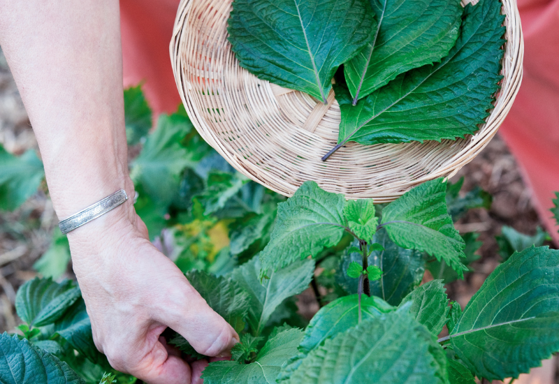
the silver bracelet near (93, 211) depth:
17.6 inches
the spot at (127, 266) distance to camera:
17.1 inches
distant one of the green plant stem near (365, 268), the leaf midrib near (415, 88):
The leaf midrib
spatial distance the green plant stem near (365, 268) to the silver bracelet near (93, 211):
8.4 inches
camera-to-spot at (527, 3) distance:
23.9 inches
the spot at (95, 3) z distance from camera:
18.8 inches
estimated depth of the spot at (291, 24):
20.7 inches
